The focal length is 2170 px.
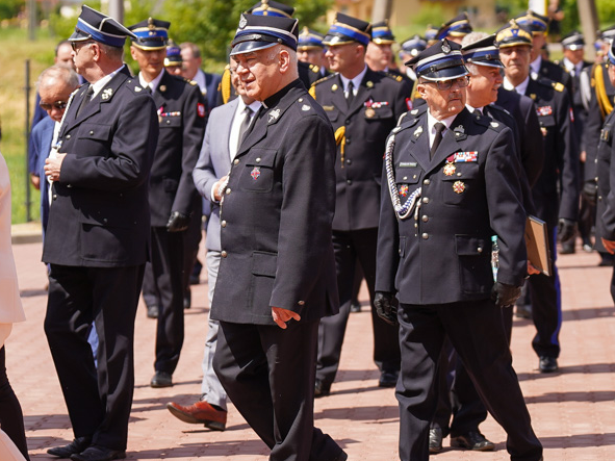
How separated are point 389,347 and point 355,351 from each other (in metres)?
2.33

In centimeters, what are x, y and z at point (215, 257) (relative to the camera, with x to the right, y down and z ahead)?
(-56, 17, 1329)

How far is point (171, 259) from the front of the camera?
16.0 meters

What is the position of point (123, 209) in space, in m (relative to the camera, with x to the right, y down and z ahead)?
(-1.02, -0.12, 12.00)

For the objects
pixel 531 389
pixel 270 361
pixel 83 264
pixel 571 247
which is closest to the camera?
pixel 270 361

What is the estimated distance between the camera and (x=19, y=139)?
58.8m

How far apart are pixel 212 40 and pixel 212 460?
129 ft

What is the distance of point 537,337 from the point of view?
16.2m

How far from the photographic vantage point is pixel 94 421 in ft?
40.2

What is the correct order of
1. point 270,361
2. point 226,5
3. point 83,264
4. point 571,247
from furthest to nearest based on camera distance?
point 226,5, point 571,247, point 83,264, point 270,361

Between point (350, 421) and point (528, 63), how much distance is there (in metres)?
3.86

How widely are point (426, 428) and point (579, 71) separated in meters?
16.2

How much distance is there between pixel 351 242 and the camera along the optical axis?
15205 millimetres

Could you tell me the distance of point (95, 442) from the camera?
39.6ft

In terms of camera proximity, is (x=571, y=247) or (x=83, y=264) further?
(x=571, y=247)

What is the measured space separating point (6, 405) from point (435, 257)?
85.5 inches

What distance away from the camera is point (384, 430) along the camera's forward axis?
13.2m

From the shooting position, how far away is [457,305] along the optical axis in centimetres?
1048

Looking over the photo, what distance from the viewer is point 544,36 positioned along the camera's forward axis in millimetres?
22874

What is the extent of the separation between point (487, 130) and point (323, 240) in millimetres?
1446

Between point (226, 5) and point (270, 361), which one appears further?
point (226, 5)

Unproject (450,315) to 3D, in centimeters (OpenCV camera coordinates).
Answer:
(69, 42, 1056)

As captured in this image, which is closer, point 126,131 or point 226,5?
point 126,131
